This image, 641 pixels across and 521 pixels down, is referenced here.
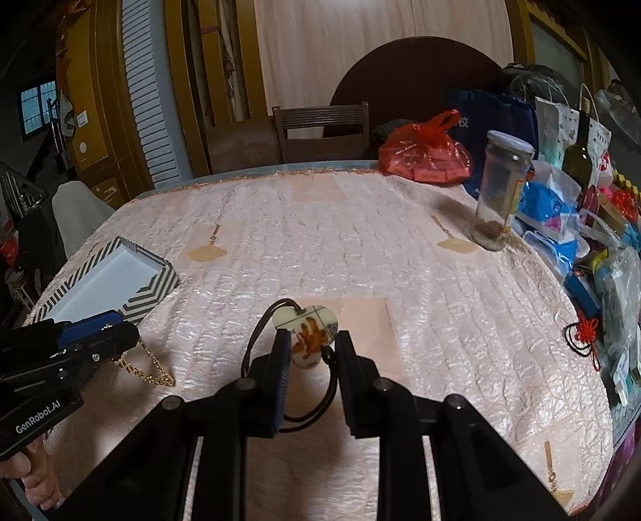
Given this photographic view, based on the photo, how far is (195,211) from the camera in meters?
0.482

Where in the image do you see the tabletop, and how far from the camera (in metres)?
[360,249], 0.332 metres

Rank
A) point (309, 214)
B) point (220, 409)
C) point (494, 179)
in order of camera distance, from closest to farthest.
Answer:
1. point (220, 409)
2. point (494, 179)
3. point (309, 214)

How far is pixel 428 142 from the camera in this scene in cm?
44.4

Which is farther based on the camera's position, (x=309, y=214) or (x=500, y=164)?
(x=309, y=214)

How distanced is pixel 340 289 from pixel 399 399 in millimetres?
212

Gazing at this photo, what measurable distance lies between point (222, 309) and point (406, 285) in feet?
0.707

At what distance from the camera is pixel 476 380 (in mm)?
173

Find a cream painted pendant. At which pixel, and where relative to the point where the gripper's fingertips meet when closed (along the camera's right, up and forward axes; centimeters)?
(307,335), offset (-0.2, 0.4, 0.0)

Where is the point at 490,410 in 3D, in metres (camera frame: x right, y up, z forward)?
(0.161, -0.121, 0.147)

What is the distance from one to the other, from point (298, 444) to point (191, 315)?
189 mm

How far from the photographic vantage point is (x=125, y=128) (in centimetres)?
83.6

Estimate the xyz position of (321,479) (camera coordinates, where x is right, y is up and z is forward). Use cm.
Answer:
(0.9, -15.1, 13.3)

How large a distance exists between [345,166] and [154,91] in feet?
3.462

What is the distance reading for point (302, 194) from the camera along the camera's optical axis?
18.95 inches

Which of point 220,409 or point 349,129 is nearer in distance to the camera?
point 220,409

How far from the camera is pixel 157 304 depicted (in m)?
0.281

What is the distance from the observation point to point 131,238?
442 mm

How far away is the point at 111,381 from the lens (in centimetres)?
19.4
